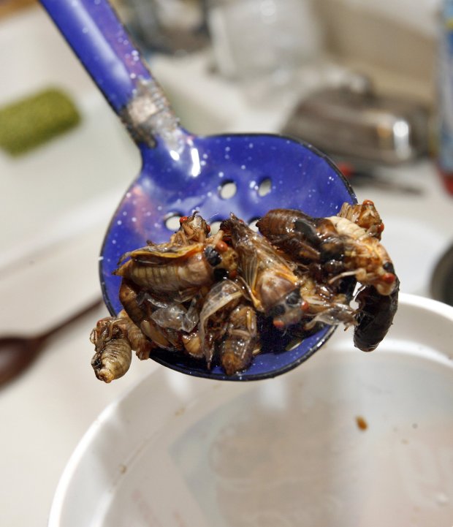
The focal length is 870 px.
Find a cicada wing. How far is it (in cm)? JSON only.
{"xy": [164, 253], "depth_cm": 22.4}
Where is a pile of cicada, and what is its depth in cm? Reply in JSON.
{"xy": [248, 286], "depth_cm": 22.6}
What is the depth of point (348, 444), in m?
0.29
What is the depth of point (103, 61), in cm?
28.2
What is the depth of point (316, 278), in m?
0.23
